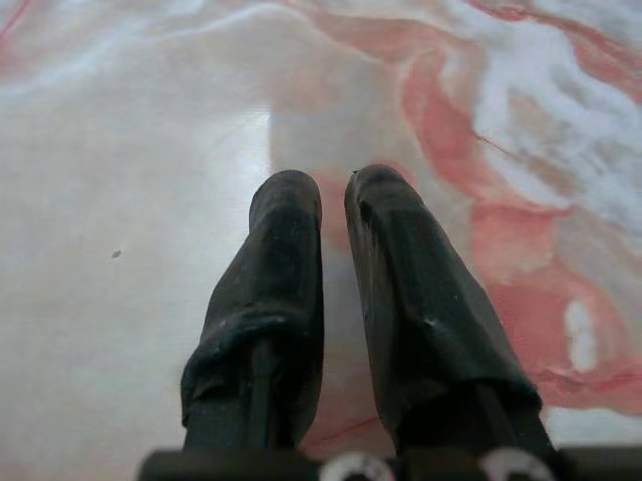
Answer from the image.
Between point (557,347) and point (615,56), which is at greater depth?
Point (615,56), I'd say.
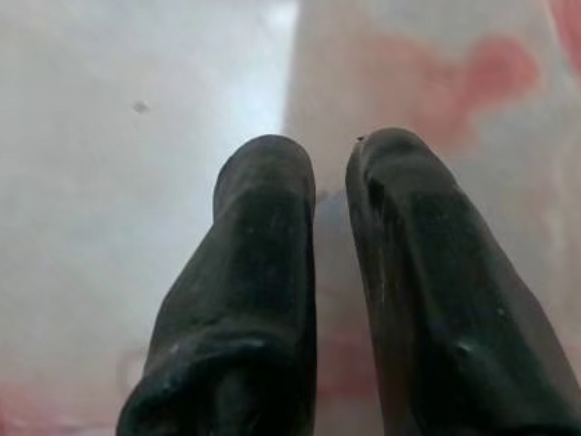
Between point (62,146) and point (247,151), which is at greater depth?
Point (62,146), I'd say.
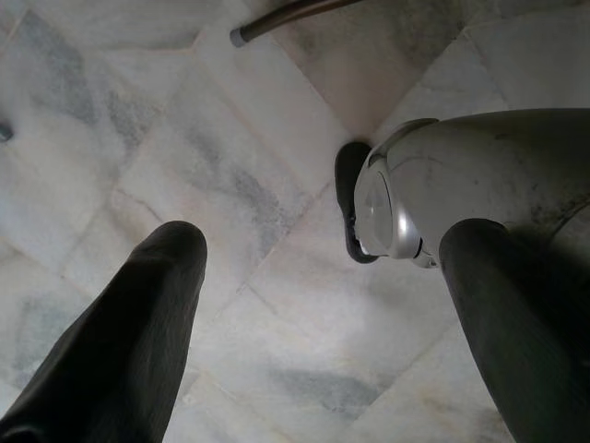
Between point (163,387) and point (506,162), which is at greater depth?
Point (506,162), I'd say.
